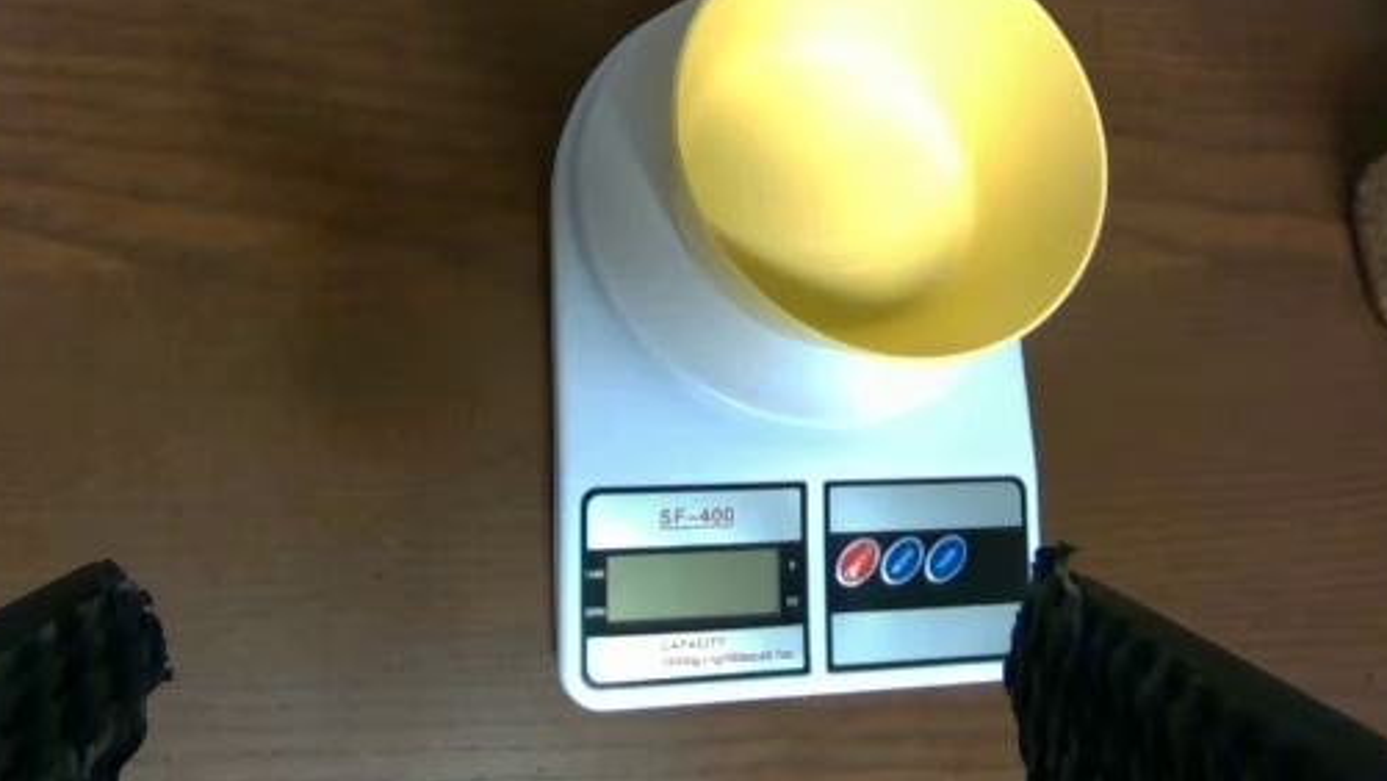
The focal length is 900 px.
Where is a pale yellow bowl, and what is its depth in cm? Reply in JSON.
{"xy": [892, 131], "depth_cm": 27.2}
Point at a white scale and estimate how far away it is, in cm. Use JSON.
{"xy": [798, 477], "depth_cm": 26.7}
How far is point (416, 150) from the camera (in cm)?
28.9
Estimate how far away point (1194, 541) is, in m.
0.311
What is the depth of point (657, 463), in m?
0.259
